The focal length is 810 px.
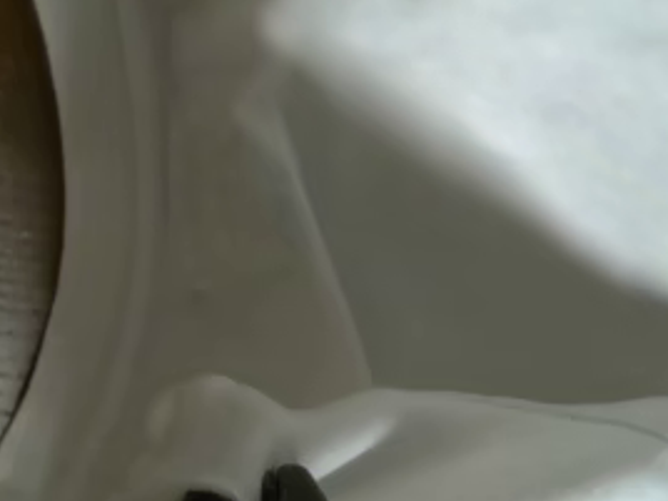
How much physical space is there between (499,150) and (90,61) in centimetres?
9.9

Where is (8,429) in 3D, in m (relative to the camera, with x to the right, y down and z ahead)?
(-0.073, 0.040, 0.177)

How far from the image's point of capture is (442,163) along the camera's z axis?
0.194 meters

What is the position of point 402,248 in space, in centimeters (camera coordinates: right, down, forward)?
(1.6, -0.1, 19.6)

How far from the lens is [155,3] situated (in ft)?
0.513

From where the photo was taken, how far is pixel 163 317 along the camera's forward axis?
0.175 metres

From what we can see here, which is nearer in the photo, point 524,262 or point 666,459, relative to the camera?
point 524,262

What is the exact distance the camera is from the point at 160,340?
17.6cm

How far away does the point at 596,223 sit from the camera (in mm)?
220

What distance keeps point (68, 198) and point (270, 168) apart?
0.141 feet

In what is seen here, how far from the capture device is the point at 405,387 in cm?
21.0

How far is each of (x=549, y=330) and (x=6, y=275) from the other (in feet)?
0.462

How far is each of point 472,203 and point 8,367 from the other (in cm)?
11.5

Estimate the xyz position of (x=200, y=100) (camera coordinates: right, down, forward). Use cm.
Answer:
(-2.8, -3.1, 16.4)

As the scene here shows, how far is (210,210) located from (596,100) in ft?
0.335

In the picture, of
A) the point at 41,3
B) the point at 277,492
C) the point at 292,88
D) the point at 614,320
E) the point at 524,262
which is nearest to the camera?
the point at 277,492

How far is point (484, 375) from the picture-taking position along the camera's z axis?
0.220 m

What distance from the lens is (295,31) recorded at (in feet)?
0.543

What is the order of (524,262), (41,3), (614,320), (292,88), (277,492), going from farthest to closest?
(614,320) > (524,262) > (292,88) > (41,3) > (277,492)

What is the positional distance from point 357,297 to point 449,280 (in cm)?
2.6

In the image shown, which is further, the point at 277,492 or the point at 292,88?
the point at 292,88

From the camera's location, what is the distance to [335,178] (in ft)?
0.597

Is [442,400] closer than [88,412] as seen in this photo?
No
